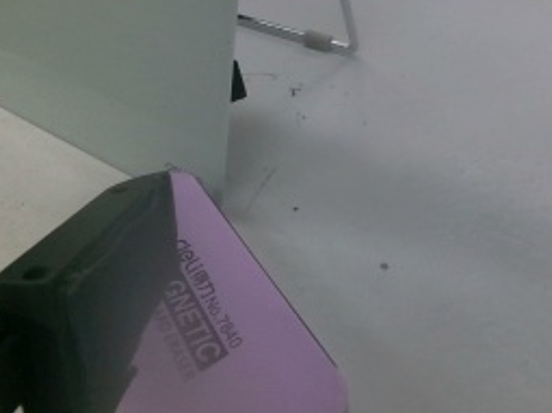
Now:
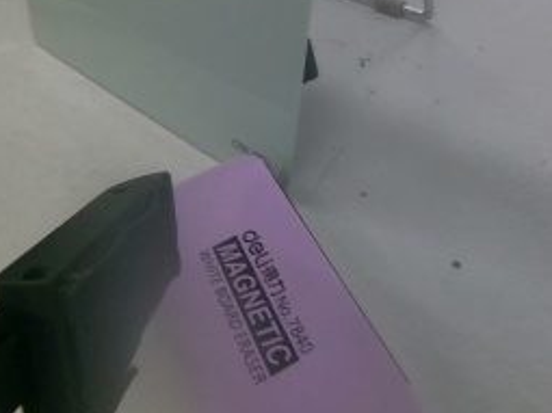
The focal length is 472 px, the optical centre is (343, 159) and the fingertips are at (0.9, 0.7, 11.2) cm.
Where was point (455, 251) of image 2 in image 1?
[384, 254]
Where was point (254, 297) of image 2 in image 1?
[184, 300]
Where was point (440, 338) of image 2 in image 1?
[370, 334]
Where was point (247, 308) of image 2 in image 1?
[177, 310]
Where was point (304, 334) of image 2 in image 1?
[233, 330]
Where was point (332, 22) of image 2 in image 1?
[263, 57]
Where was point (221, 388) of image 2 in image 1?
[150, 388]
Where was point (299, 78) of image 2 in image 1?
[227, 99]
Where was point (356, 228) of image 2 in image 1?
[288, 239]
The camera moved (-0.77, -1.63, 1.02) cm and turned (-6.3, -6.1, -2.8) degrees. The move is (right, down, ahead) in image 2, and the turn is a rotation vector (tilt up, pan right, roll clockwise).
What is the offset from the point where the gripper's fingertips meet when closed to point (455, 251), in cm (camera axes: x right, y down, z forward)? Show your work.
Same point in image 1: (384, 254)
Lens distortion: small
Corrected for the turn = (384, 254) rotated by (6.3, 6.1, 2.8) degrees = (431, 205)
Shift in y = 205 - 251 = -46 px
Pixels from centre = 205 - 159 = 46 px
Depth = (focal length · move down - pixels from centre · move ahead) / shift = (472 · (-1.63) - 46 · 1.02) / (-46) = (-769.36 - 46.92) / (-46) = -816.28 / (-46) = 17.7 cm
Right of the camera = (x - centre x) · depth / focal length = (455 - 343) · 17.7 / 472 = 4.2 cm
Down from the camera = (y - centre y) · depth / focal length = (251 - 159) · 17.7 / 472 = 3.4 cm
Offset = (right, down, depth) - fingertips = (4.2, 3.4, 17.7) - (0.9, 0.7, 11.2) = (3.3, 2.7, 6.5) cm
Between the fingers? no
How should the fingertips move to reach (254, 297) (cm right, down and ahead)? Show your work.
Same point in image 1: (184, 300)
Lens distortion: small
Corrected for the turn = (184, 300) rotated by (6.3, 6.1, 2.8) degrees = (236, 236)
Shift in y = 236 - 297 = -61 px
Pixels from centre = 236 - 159 = 77 px
Depth = (focal length · move down - pixels from centre · move ahead) / shift = (472 · (-1.63) - 77 · 1.02) / (-61) = (-769.36 - 78.54) / (-61) = -847.9 / (-61) = 13.9 cm
Right of the camera = (x - centre x) · depth / focal length = (254 - 343) · 13.9 / 472 = -2.6 cm
Down from the camera = (y - centre y) · depth / focal length = (297 - 159) · 13.9 / 472 = 4.1 cm
Offset = (right, down, depth) - fingertips = (-2.6, 4.1, 13.9) - (0.9, 0.7, 11.2) = (-3.5, 3.4, 2.7) cm
Between the fingers? no
